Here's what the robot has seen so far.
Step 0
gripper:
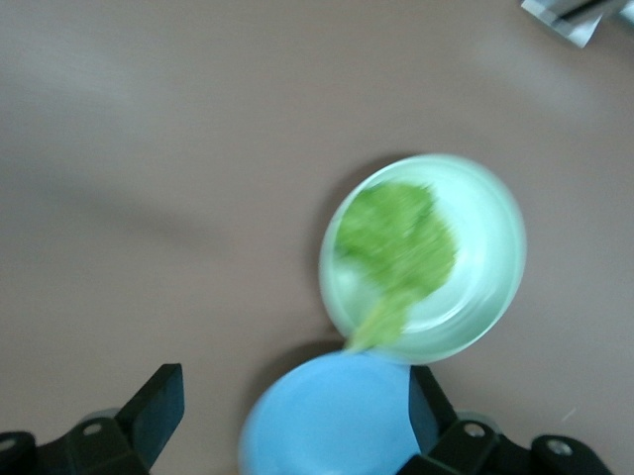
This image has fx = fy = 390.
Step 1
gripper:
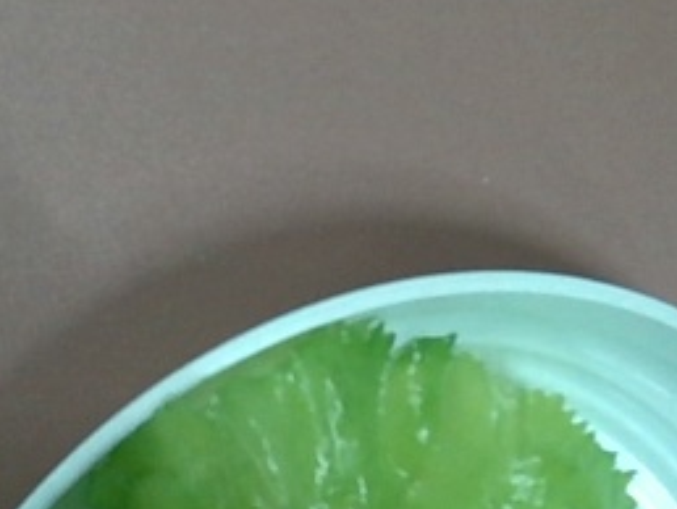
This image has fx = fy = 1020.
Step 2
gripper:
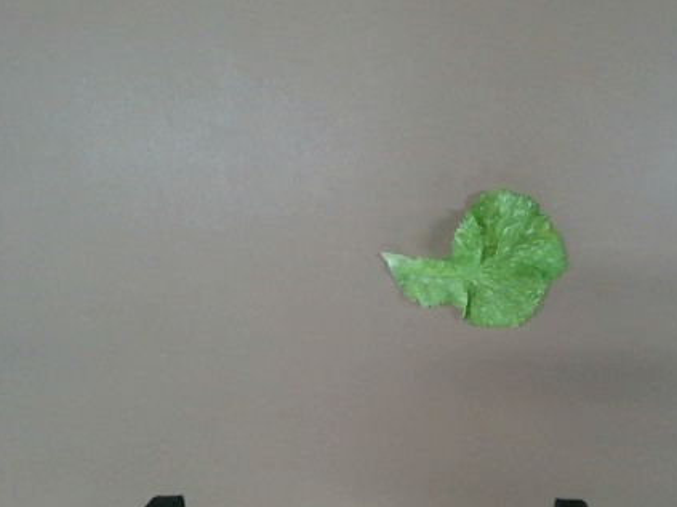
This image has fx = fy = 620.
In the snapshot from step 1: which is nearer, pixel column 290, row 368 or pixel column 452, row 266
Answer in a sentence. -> Pixel column 290, row 368 is nearer.
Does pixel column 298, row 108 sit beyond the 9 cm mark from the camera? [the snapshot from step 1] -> Yes.
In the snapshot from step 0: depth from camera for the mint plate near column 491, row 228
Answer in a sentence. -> Its depth is about 37.7 cm.
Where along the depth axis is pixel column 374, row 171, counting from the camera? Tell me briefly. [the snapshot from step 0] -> Close to 36.5 cm.
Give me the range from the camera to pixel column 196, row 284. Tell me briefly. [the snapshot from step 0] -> About 35.7 cm from the camera.
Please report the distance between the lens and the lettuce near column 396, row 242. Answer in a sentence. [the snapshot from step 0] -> Its depth is about 35.3 cm.
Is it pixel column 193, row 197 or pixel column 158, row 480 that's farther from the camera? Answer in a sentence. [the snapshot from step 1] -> Pixel column 193, row 197 is further.
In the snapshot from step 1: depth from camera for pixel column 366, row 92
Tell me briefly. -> Around 17.9 cm.
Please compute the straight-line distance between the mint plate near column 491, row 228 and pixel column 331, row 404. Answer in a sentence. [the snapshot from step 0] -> It's about 23.7 cm.
